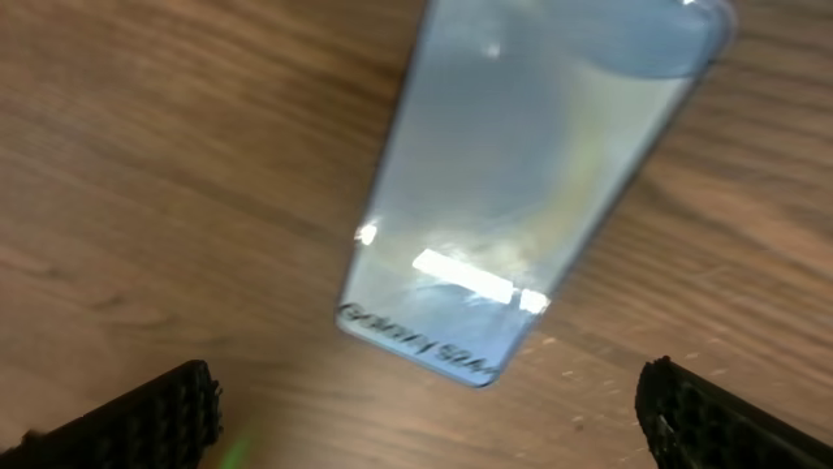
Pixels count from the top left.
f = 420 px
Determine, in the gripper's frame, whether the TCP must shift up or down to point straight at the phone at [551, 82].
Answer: up
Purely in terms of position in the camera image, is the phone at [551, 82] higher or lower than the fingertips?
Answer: higher
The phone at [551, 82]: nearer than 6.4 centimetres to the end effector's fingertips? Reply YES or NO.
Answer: NO
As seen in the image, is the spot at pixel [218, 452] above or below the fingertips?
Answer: below
